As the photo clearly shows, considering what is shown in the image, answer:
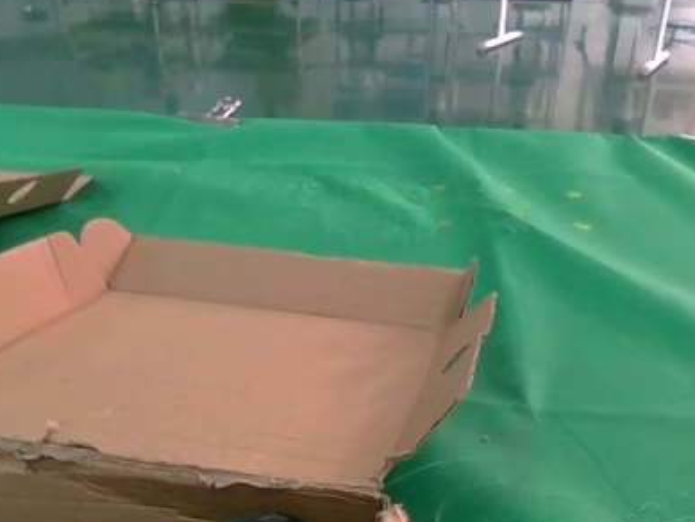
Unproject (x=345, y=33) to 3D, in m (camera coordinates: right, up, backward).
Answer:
(-0.005, 1.254, -3.926)

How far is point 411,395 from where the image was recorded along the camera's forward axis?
33.6cm

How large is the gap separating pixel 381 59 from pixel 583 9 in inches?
54.73

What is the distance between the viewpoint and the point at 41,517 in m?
0.29

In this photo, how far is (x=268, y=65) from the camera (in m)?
3.55

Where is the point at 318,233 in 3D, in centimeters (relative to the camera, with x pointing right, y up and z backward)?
(-2.1, 2.0, -53.0)

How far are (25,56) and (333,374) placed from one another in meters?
3.99

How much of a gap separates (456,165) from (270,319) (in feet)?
0.90

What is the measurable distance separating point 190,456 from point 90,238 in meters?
0.23

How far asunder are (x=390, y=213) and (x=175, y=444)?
0.30 m

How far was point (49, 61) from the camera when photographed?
373.5 cm

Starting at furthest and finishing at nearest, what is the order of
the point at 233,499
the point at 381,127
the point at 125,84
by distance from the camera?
the point at 125,84, the point at 381,127, the point at 233,499

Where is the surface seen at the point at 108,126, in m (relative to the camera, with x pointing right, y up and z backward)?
(-0.246, 0.139, -0.744)

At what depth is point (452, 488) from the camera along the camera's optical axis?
30.9 cm

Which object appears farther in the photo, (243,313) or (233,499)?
(243,313)

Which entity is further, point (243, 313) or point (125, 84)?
point (125, 84)

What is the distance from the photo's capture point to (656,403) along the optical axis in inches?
13.83

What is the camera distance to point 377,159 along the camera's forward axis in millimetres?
646

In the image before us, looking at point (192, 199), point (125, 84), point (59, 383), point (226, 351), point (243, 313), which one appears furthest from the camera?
point (125, 84)

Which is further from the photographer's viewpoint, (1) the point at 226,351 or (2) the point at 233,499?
(1) the point at 226,351

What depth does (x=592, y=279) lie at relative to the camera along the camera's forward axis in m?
0.46

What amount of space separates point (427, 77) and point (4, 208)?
295.0 cm

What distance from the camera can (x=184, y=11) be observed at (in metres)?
4.45
